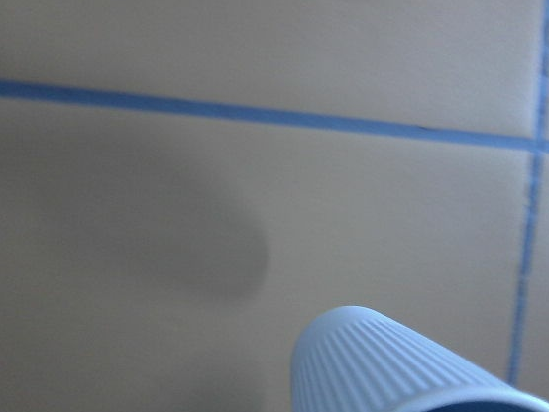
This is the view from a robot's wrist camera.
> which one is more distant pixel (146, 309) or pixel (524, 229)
Pixel (524, 229)
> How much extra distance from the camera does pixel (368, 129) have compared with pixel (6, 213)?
About 5.9 cm
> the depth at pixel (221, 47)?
About 28.8 cm
